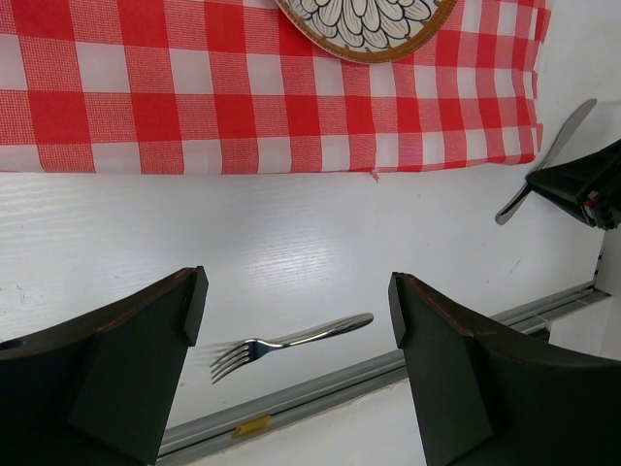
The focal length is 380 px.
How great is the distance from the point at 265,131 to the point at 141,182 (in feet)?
0.337

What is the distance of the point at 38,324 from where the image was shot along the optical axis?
0.937ft

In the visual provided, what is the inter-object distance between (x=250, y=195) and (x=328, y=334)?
0.592 feet

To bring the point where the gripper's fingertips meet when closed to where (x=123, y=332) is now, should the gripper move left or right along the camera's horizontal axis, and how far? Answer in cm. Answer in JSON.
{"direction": "left", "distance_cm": 4.0}

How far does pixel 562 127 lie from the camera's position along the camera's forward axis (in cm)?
50.4

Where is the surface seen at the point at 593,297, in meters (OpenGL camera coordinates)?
(0.516, -0.111, -0.688)

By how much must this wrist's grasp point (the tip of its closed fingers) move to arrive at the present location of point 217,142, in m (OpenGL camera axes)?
(-0.063, 0.087, -0.133)

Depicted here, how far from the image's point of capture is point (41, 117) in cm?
23.1

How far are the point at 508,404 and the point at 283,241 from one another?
11.97 inches

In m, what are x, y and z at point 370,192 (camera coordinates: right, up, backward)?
(0.061, 0.045, -0.391)

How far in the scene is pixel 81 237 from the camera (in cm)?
28.2

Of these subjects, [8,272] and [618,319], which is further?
[618,319]

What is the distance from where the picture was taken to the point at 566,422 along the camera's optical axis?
0.055 m

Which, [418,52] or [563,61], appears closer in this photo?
[418,52]

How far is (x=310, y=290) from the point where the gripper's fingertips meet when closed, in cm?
24.6

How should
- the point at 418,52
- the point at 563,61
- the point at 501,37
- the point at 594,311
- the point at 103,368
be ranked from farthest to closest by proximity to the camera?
the point at 594,311
the point at 563,61
the point at 501,37
the point at 418,52
the point at 103,368

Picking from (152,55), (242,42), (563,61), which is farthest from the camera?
(563,61)

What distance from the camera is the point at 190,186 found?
0.308m

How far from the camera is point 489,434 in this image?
7.1 cm

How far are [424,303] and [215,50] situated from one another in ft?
0.821

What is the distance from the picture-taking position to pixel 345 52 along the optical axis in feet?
0.968

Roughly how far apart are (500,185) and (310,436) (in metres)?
0.385

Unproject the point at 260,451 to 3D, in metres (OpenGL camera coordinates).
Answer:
(-0.055, -0.236, -0.416)

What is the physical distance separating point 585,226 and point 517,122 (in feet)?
0.965

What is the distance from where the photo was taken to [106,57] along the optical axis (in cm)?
24.7

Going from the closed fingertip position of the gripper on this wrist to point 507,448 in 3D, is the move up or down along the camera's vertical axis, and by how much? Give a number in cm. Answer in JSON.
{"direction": "down", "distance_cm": 2.2}

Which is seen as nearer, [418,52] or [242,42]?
[242,42]
